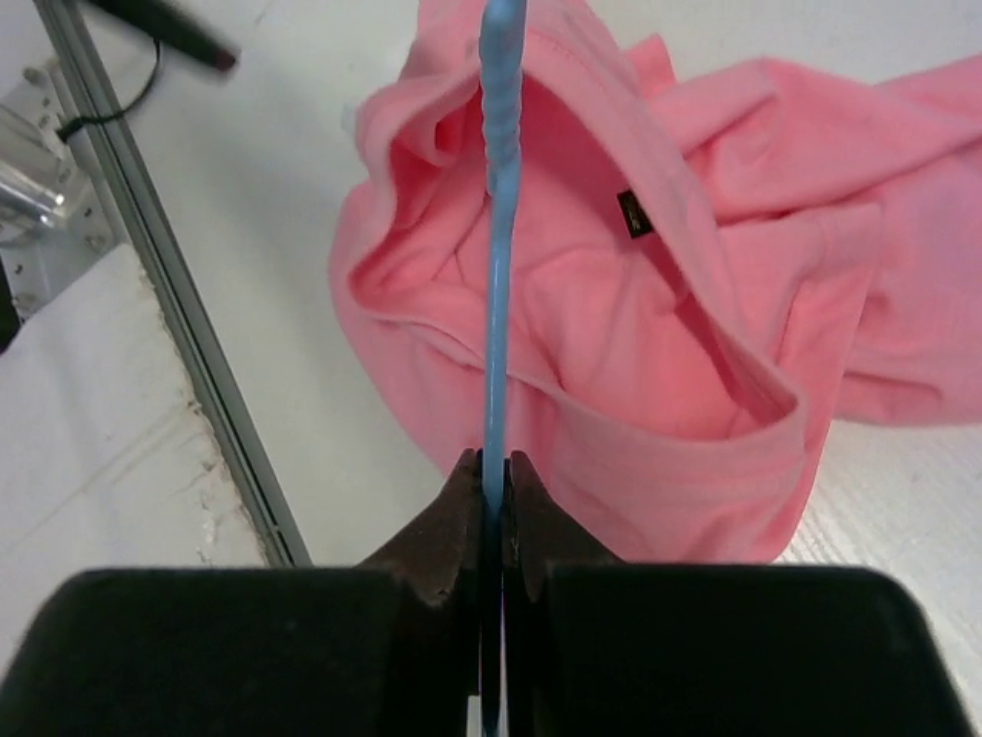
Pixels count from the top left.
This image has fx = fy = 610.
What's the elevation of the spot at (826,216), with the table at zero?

Its height is 0.029 m.

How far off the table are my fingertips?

The tips are 0.109 m up.

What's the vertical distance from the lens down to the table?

The camera is at 0.251 m.

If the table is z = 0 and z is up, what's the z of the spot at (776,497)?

It's 0.033 m up.

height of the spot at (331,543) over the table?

It's 0.000 m up.

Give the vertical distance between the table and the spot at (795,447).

It's 0.040 m up.

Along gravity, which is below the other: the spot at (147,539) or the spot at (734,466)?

The spot at (147,539) is lower.

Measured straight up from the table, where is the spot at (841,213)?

It's 0.026 m up.

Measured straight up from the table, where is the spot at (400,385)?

It's 0.030 m up.

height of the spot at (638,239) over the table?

It's 0.044 m up.

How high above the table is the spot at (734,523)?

It's 0.033 m up.

